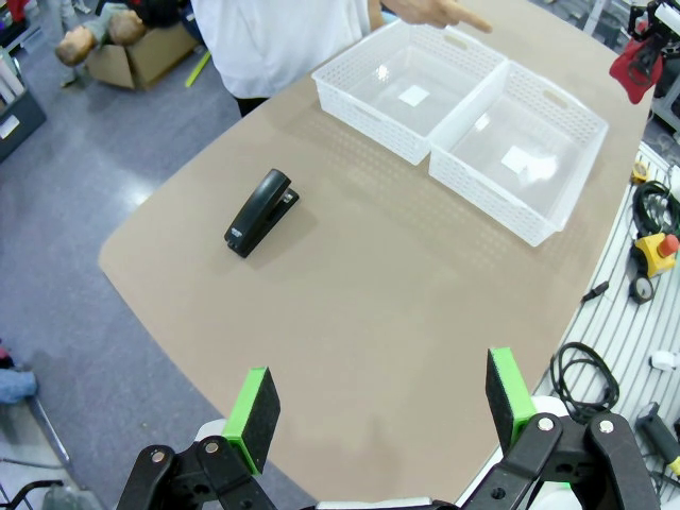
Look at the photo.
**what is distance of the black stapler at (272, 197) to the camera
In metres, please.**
0.485 metres.

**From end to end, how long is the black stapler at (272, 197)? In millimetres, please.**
118 millimetres.

